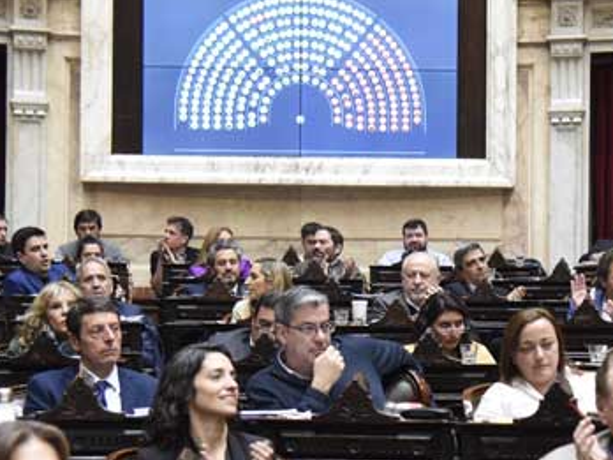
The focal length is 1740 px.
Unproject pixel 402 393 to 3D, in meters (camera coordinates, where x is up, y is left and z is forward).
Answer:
(-0.63, -0.37, 6.65)

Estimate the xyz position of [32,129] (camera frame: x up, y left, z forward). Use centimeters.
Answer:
(78, 215, 1377)

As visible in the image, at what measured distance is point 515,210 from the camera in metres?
13.7

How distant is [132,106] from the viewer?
13.7 metres

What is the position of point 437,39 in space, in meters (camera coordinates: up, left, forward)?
(1.50, -1.03, 13.70)

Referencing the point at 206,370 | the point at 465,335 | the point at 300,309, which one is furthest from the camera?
the point at 465,335

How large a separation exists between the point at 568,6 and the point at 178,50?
3.09 meters

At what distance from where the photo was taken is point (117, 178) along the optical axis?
1358 centimetres

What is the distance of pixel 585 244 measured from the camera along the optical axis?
13.8 m

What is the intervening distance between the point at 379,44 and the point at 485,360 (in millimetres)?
6557

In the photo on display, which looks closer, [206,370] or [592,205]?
[206,370]

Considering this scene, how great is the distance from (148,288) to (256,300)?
4.54 metres

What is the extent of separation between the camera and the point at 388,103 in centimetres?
1372

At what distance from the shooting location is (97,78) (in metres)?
13.7

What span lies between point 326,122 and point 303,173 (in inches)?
17.7

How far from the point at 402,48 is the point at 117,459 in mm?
9076

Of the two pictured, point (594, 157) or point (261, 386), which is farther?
point (594, 157)

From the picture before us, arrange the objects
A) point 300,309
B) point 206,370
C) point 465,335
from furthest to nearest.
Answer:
1. point 465,335
2. point 300,309
3. point 206,370

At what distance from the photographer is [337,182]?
1361 centimetres

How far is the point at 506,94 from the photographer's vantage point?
536 inches

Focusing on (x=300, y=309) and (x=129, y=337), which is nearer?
(x=300, y=309)

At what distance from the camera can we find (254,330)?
7.86 metres

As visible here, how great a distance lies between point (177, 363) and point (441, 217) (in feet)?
28.9
